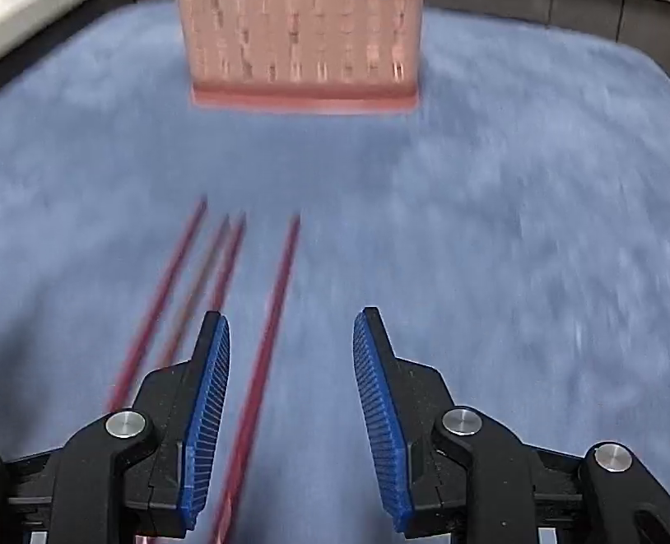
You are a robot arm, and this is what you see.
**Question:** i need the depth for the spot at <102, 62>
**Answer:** I'd estimate 45.4 cm.

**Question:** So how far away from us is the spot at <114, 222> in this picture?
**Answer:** Looks like 29.5 cm.

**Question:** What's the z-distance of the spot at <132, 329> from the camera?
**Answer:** The depth is 24.3 cm.

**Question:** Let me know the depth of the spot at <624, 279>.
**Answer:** Depth: 26.3 cm.

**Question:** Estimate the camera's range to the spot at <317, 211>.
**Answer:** It's 30.2 cm away.

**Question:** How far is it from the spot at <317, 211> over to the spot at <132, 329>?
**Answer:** They're about 12.7 cm apart.

